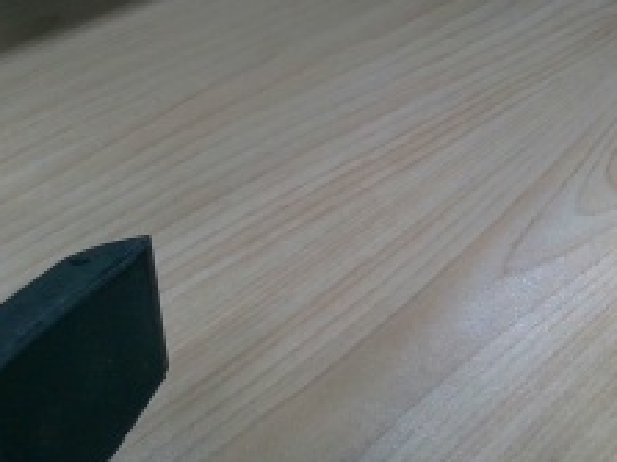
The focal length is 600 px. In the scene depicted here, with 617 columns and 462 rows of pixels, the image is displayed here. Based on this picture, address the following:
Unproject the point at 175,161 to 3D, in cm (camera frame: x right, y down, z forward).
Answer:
(-3.2, -1.7, 15.4)

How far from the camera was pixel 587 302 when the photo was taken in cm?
11.4

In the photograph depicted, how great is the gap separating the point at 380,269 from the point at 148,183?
6.1cm

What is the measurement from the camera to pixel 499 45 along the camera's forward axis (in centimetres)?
17.7

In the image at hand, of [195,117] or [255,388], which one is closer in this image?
[255,388]

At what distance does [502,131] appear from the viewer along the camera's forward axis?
15.1 cm

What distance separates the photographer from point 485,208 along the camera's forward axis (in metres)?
0.134

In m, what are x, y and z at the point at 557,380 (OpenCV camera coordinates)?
(0.045, 0.027, 0.104)

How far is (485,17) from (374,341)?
0.408 ft

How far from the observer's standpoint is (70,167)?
156mm

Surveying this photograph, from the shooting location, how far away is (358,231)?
13.3 cm

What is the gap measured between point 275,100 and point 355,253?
5.8 cm

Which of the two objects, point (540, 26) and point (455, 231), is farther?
point (540, 26)

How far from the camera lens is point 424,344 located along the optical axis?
0.369 feet

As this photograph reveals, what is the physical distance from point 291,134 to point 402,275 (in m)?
0.053

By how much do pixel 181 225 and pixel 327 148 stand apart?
0.041 m

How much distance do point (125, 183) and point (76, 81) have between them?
50mm

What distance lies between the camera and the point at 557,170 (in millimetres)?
140

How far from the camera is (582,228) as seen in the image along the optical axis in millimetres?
127

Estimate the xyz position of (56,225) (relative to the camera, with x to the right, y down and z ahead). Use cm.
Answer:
(-5.6, -0.1, 14.3)
